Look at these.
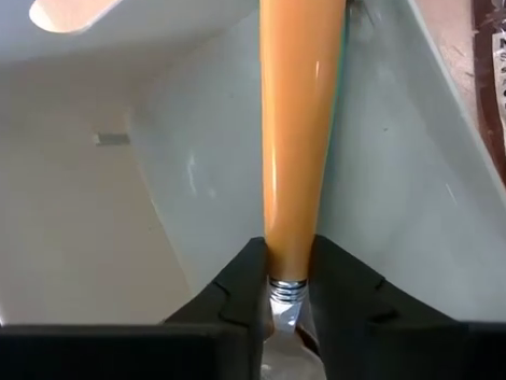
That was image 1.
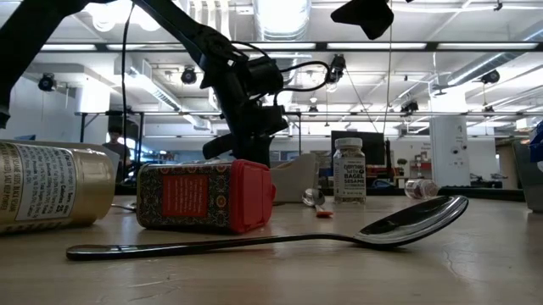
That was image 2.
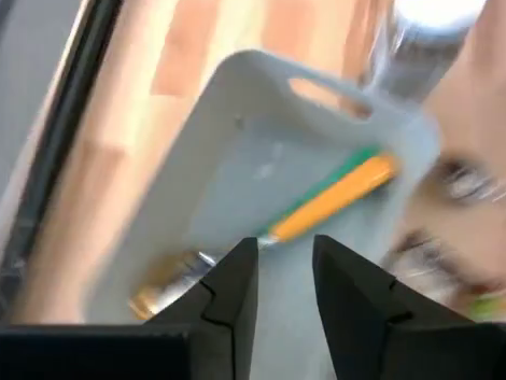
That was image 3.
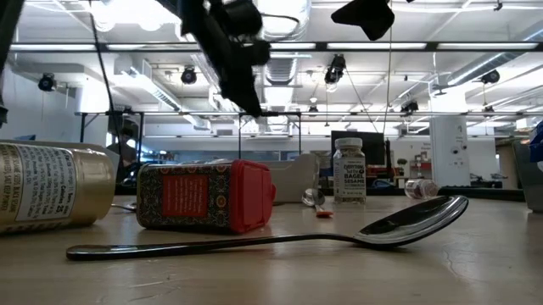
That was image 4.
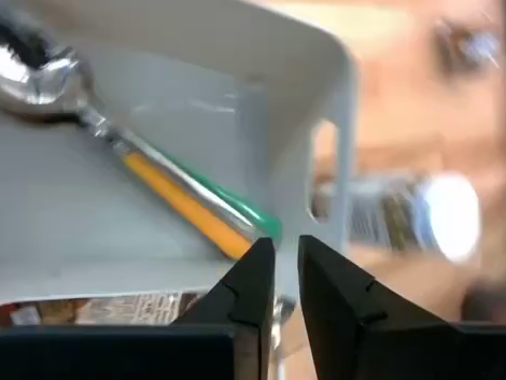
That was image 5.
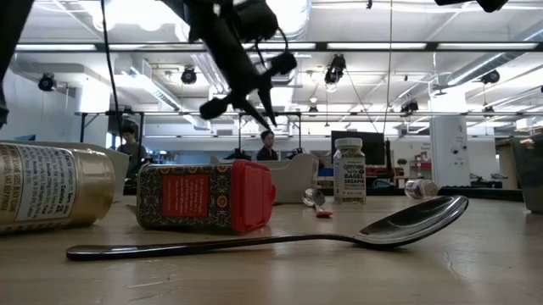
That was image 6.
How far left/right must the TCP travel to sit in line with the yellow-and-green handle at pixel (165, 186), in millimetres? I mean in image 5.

left by 59

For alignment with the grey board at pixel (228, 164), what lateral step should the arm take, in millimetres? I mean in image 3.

left by 31

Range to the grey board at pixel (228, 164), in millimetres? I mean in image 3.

276

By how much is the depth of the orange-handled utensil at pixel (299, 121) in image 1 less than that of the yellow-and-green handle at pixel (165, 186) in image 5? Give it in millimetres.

112

